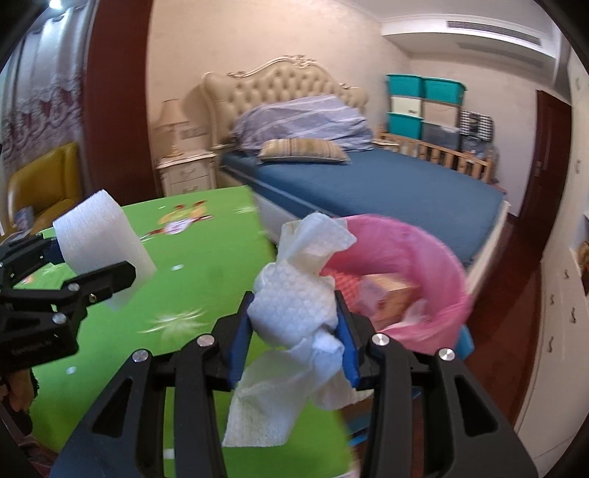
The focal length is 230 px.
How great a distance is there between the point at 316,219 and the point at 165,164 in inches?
68.69

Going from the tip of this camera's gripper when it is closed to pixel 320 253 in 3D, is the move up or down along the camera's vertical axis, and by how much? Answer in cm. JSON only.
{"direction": "up", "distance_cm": 3.1}

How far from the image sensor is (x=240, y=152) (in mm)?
1733

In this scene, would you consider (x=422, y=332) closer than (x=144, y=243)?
Yes

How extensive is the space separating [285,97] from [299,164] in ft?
3.81

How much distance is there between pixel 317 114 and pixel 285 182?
0.99 metres

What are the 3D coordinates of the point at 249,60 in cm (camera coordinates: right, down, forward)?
(-42.9, -176.8, 165.5)

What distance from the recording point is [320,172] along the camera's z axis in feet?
3.79

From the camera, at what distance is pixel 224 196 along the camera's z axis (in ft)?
1.68

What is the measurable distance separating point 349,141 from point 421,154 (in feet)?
5.15

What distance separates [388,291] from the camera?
28.8cm

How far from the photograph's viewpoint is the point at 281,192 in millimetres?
1154

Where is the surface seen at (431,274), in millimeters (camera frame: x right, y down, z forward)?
(210, 50, 299)

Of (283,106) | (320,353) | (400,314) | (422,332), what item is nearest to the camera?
(320,353)

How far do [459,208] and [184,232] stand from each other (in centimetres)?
106.8

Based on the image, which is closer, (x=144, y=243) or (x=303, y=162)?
(x=144, y=243)

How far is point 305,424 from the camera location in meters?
0.13

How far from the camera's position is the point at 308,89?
2014mm

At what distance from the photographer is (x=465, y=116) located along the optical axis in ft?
6.19

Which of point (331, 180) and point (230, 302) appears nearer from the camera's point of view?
point (230, 302)

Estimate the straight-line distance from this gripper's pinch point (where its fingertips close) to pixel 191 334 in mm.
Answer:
132

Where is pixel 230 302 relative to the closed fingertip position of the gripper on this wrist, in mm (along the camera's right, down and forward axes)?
(-69, 29, 104)

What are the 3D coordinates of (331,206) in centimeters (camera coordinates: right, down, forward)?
(14.8, -13.9, 88.2)

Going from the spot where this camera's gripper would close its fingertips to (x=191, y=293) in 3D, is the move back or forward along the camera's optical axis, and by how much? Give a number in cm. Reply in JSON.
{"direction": "forward", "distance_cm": 11.3}

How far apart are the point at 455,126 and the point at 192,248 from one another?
10.472 feet

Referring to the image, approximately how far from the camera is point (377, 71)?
247.9 cm

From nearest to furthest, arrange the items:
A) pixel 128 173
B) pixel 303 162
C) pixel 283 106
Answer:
pixel 128 173, pixel 303 162, pixel 283 106
